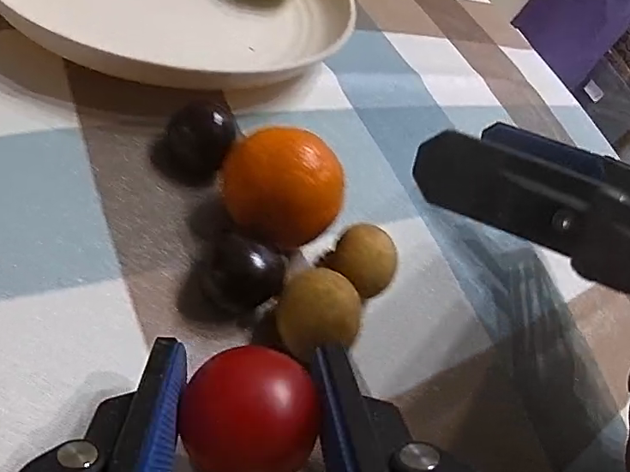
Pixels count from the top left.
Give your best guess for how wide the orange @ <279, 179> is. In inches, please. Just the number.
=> 1.7
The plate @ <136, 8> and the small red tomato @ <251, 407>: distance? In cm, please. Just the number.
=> 23.6
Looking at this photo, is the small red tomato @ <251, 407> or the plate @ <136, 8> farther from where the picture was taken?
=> plate
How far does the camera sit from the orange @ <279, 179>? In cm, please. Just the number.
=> 18.3
